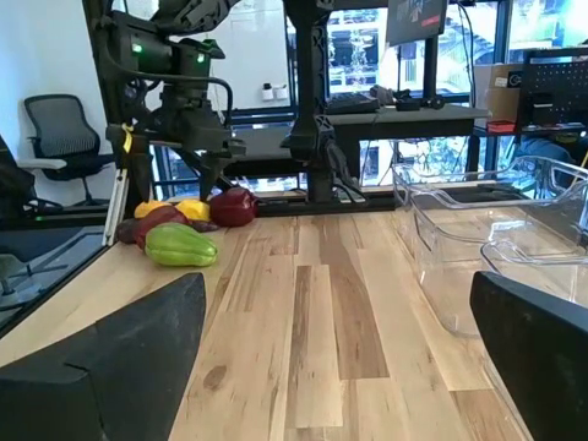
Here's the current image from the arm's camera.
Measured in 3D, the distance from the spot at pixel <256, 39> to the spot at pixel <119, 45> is 2908 millimetres.
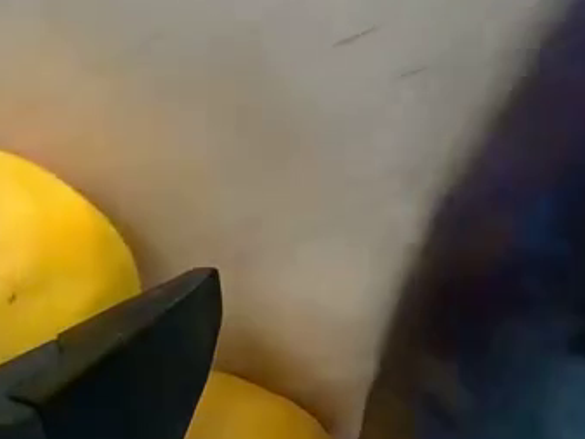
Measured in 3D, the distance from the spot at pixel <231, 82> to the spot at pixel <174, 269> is 49 millimetres.
